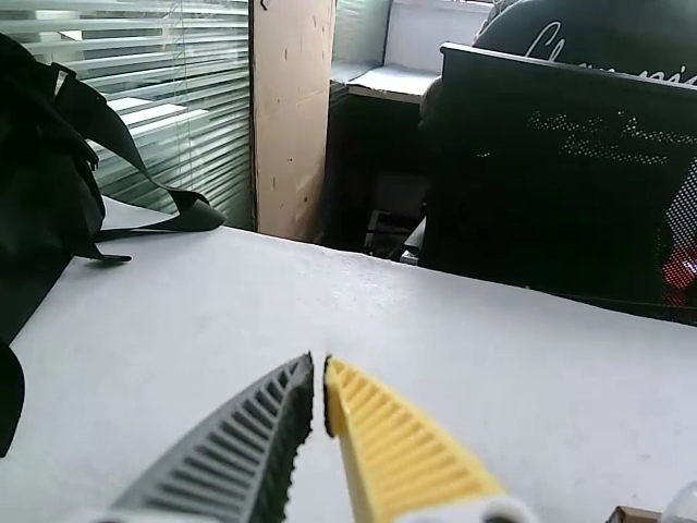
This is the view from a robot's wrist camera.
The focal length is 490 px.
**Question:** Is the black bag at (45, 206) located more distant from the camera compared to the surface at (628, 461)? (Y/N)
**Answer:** Y

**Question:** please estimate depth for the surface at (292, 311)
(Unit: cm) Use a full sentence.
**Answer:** The distance from the camera to the surface at (292, 311) is 41.3 cm.

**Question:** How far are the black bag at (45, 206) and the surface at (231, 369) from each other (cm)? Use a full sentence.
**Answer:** A straight line from the black bag at (45, 206) to the surface at (231, 369) would be 21.9 cm long.

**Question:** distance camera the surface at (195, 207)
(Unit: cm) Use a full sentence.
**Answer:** The camera sees the surface at (195, 207) at a depth of 51.2 cm.

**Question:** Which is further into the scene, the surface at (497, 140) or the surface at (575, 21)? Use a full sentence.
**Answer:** Ranking the surface at (497, 140) and the surface at (575, 21) by depth, the farther comes out as the surface at (575, 21).

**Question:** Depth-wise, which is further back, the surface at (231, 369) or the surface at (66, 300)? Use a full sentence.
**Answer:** Of the two, the surface at (231, 369) and the surface at (66, 300), the farther is the surface at (66, 300).

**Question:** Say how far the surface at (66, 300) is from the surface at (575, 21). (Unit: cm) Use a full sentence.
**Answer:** The 3D distance between the surface at (66, 300) and the surface at (575, 21) comes to 74.6 cm.

